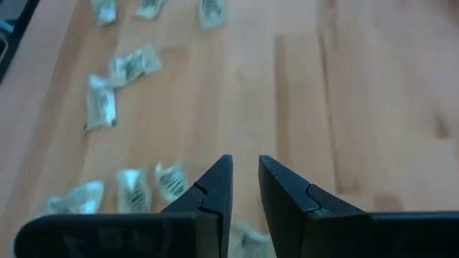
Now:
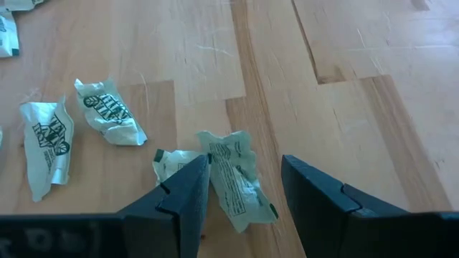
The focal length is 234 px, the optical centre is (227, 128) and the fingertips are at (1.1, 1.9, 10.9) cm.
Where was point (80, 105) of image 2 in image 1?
[157, 183]
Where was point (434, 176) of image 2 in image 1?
out of view
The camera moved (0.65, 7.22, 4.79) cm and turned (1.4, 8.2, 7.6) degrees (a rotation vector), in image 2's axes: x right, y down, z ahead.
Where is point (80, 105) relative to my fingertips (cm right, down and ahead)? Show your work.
Same point in image 1: (157, 183)
Lens distortion: small
With the camera's turn undone = (157, 183) rotated by (-1.4, -8.2, -7.6) degrees = (127, 204)
Parallax in y = 204 - 105 = 99 px
Pixels from centre = 204 - 128 = 76 px
Depth = (focal length * move down - pixels from centre * move ahead) / parallax = (234 * 7.22 - 76 * 4.79) / 99 = (1689.48 - 364.04) / 99 = 1325.44 / 99 = 13.4 cm
Right of the camera = (x - centre x) * depth / focal length = (80 - 227) * 13.4 / 234 = -8.4 cm
Down from the camera = (y - centre y) * depth / focal length = (105 - 128) * 13.4 / 234 = -1.3 cm
From the fingertips = (right, down, depth) - fingertips = (-8.4, -1.3, 13.4) - (1.1, 1.9, 10.9) = (-9.5, -3.2, 2.5) cm
Between the fingers? no
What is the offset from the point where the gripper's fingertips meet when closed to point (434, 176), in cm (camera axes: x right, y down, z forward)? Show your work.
Same point in image 1: out of view, so can't triangulate
Depth by eye ~ 11.5 cm
Right of the camera = (x - centre x) * depth / focal length = (434 - 227) * 11.5 / 234 = 10.2 cm
Down from the camera = (y - centre y) * depth / focal length = (176 - 128) * 11.5 / 234 = 2.4 cm
From the fingertips = (right, down, depth) - fingertips = (10.2, 2.4, 11.5) - (1.1, 1.9, 10.9) = (9.1, 0.5, 0.6) cm
Between the fingers? no
